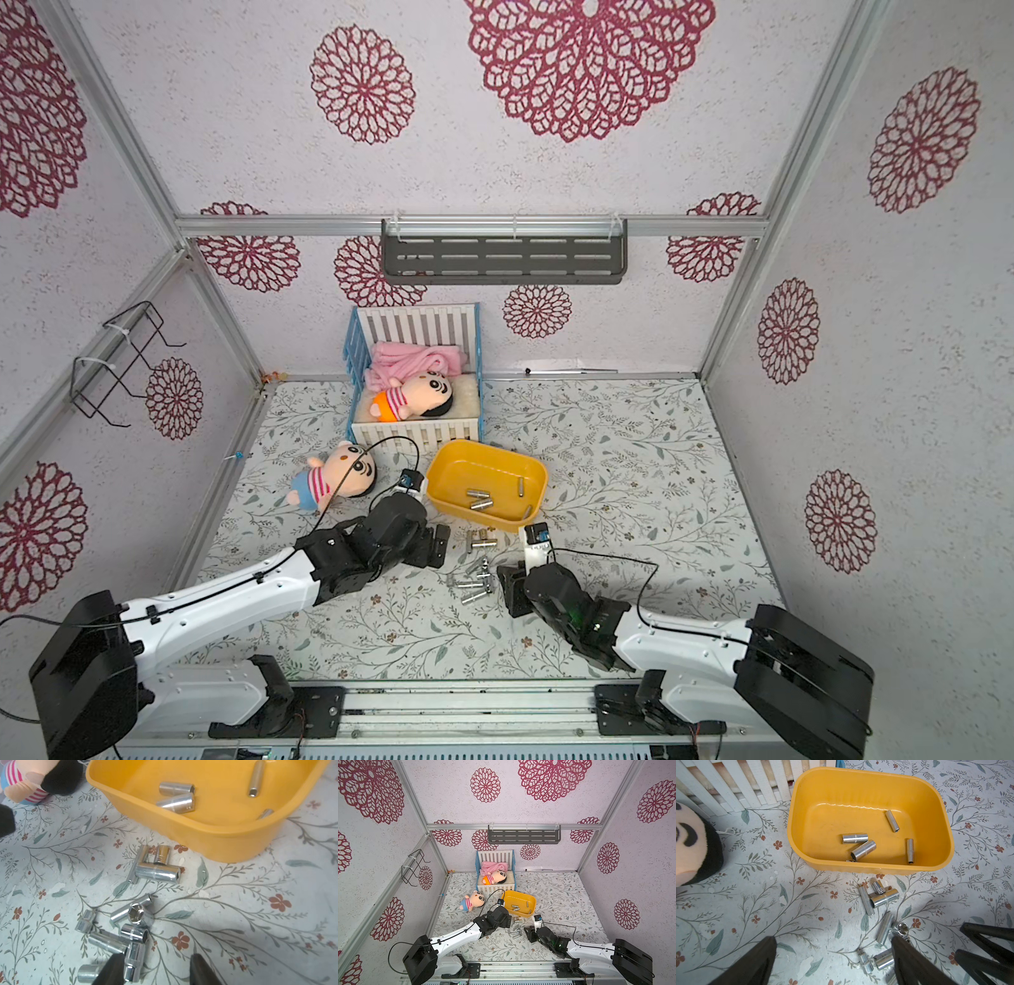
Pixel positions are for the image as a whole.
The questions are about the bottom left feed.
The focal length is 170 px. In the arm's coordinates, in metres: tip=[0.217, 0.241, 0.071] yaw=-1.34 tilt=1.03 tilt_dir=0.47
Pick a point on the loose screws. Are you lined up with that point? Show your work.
Loose screws: pixel (156, 873)
Going straight down, the gripper lands at: (181, 967)
Offset right in the image ≈ -0.018 m
Offset up in the image ≈ 0.083 m
Image right, in the arm's axes = (cos(yaw), sin(yaw)) = (cos(-1.34), sin(-1.34)) = (0.229, -0.973)
Image up, in the arm's axes = (-sin(yaw), cos(yaw)) = (0.973, 0.229)
Move = offset right × image right + offset up × image up = -0.018 × (0.229, -0.973) + 0.083 × (0.973, 0.229) = (0.077, 0.037) m
New position = tip + move = (0.217, 0.241) + (0.077, 0.037) = (0.294, 0.278) m
Length of the move = √(0.077² + 0.037²) = 0.085 m
Lined up (within 0.02 m)? 0.085 ≥ 0.02, so no
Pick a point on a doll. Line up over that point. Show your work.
Doll: pixel (41, 770)
Going straight down, the gripper lands at: (181, 967)
Offset right in the image ≈ -0.206 m
Offset up in the image ≈ 0.272 m
Image right, in the arm's axes = (cos(yaw), sin(yaw)) = (cos(-1.34), sin(-1.34)) = (0.229, -0.973)
Image up, in the arm's axes = (-sin(yaw), cos(yaw)) = (0.973, 0.229)
Move = offset right × image right + offset up × image up = -0.206 × (0.229, -0.973) + 0.272 × (0.973, 0.229) = (0.217, 0.263) m
New position = tip + move = (0.217, 0.241) + (0.217, 0.263) = (0.434, 0.504) m
Length of the move = √(0.217² + 0.263²) = 0.341 m
Lined up already (within 0.02 m)? 0.341 ≥ 0.02, so no
